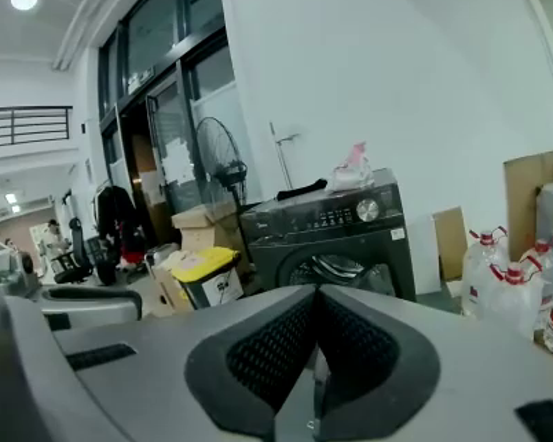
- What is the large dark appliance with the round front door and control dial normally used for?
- Washing clothes
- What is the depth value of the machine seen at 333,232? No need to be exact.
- 2 feet
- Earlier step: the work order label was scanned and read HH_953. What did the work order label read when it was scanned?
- HH_953
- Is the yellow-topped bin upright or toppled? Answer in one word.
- Upright
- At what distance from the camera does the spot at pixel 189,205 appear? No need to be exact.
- 8 feet
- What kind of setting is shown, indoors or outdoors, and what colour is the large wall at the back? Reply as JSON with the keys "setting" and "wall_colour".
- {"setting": "indoors", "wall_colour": "white"}
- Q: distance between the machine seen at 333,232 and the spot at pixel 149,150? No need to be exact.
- 11 feet
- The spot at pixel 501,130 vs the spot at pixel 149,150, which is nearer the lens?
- The spot at pixel 501,130
